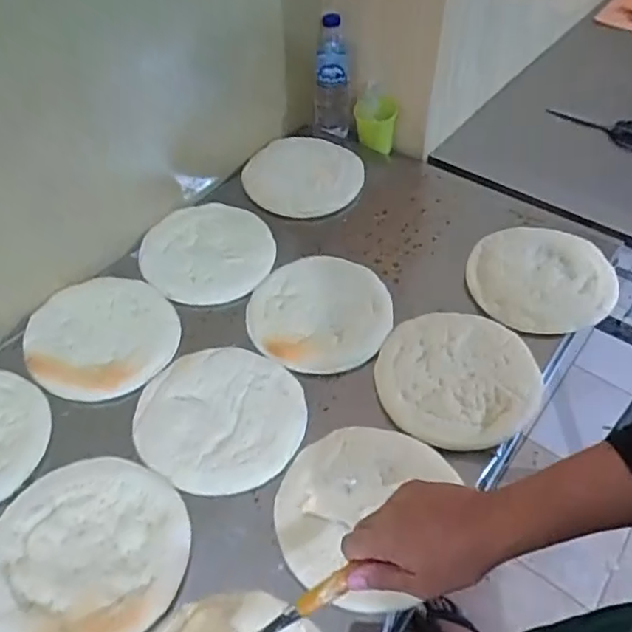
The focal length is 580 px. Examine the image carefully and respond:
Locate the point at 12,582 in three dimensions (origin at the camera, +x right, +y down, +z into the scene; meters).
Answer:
(-0.292, 0.256, 0.558)

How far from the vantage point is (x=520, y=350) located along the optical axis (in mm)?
748

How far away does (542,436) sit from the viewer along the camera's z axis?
59.46 inches

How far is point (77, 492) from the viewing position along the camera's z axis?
623 millimetres

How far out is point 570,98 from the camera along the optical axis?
1178 mm

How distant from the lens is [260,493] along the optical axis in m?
0.644

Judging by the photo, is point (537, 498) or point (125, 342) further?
point (125, 342)

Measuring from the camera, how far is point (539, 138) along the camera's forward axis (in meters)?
1.219

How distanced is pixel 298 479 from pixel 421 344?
244 mm

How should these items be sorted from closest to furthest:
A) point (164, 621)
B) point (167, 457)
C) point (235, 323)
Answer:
point (164, 621)
point (167, 457)
point (235, 323)

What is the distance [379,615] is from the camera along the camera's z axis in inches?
22.03

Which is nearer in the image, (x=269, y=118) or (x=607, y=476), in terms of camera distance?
(x=607, y=476)

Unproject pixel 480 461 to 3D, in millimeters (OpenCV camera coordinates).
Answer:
(190, 168, 670)

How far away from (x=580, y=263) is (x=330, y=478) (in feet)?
1.614

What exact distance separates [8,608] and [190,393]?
0.921 ft

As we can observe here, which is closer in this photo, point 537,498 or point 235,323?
point 537,498

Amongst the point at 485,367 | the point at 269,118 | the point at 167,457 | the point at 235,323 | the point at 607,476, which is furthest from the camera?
the point at 269,118

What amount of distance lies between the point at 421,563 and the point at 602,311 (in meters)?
0.498

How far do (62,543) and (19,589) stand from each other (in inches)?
2.04

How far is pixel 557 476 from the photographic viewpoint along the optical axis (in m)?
0.436

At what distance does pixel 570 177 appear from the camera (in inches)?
50.92

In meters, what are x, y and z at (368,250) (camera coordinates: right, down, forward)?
(0.079, -0.100, 0.886)

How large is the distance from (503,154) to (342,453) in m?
0.873
